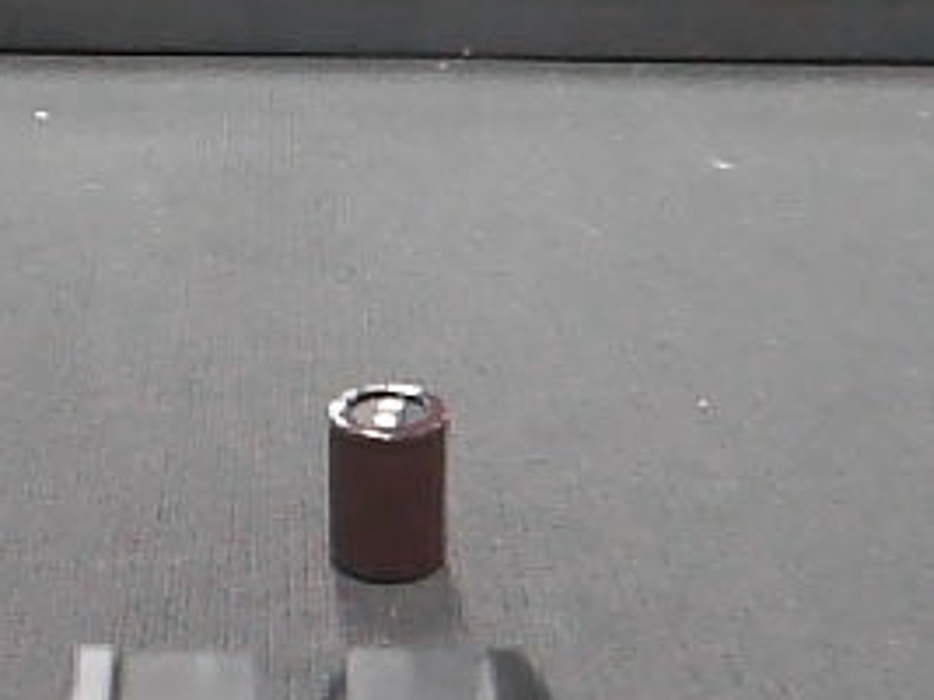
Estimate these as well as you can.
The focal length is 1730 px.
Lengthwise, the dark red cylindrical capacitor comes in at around 48 mm.
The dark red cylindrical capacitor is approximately 28 mm in width.
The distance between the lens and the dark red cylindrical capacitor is 416 mm.
